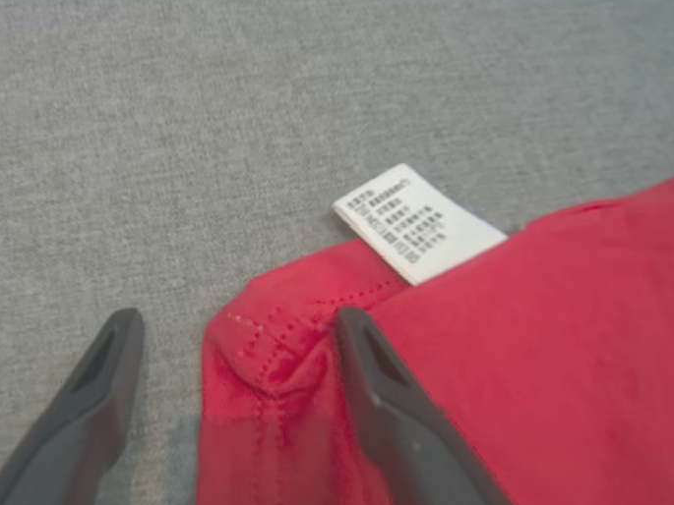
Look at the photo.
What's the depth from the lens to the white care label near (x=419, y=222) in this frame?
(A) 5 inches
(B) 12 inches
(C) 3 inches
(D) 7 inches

A

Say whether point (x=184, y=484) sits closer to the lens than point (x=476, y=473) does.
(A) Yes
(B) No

B

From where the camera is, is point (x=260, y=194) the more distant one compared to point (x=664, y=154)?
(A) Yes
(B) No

B

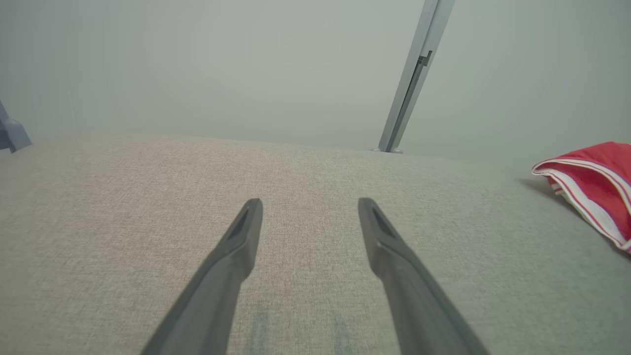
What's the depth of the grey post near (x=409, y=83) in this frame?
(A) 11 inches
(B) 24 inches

B

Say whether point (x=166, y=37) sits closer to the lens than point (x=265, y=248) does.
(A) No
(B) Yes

A

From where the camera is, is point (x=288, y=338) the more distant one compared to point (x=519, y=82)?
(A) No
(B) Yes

A

